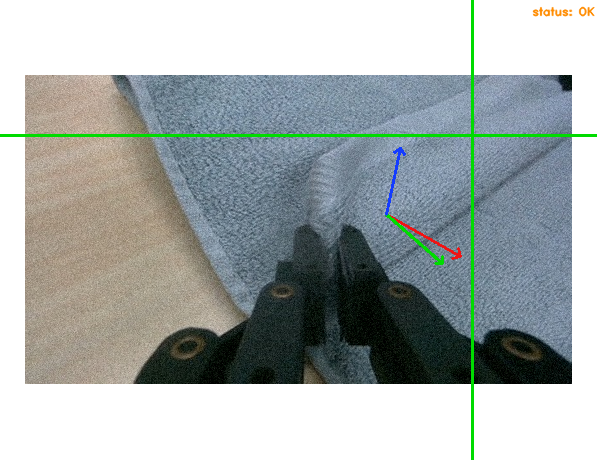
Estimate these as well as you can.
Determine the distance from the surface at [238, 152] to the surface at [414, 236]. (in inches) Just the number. 3.4
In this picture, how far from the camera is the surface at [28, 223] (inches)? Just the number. 4.1
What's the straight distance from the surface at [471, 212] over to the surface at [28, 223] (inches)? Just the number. 8.1
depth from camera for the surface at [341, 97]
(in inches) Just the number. 7.1
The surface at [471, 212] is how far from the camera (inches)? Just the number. 6.2
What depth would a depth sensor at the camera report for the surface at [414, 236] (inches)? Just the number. 4.9
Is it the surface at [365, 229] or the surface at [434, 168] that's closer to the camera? surface at [365, 229]
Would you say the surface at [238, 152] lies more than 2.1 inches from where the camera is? Yes
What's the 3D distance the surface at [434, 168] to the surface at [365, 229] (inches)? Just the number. 3.1
